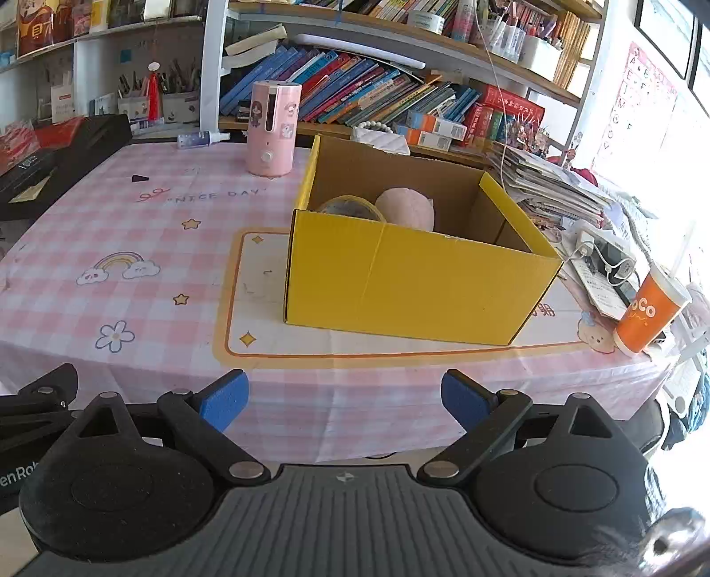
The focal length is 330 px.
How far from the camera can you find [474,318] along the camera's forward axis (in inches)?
11.67

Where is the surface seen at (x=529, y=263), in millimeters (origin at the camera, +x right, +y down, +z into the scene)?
(159, -27, 249)

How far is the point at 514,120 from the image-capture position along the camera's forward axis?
72.0cm

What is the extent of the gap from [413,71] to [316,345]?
2.504 ft

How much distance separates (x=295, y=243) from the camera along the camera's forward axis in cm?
24.4

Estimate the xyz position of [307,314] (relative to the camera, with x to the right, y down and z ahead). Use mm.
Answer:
(-31, 17, 294)

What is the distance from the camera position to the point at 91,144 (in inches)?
19.34

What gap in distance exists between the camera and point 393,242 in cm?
24.2

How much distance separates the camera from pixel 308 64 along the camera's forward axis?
0.63 metres

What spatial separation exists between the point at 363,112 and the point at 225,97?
341 millimetres

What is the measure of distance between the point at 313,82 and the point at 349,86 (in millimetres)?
84

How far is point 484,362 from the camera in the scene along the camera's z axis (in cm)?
30.8

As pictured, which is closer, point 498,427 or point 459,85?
point 498,427

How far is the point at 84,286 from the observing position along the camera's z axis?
28.4cm

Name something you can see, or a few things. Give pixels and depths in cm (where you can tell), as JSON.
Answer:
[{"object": "pink checked tablecloth", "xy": [147, 231], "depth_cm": 37.2}, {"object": "yellow cardboard box", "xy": [413, 275], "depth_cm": 26.3}, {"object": "power strip", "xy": [608, 255]}, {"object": "orange paper cup", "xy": [648, 313]}]

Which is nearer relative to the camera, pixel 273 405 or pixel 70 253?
pixel 273 405

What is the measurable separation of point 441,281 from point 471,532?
24.0cm

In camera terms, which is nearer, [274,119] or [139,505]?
[139,505]
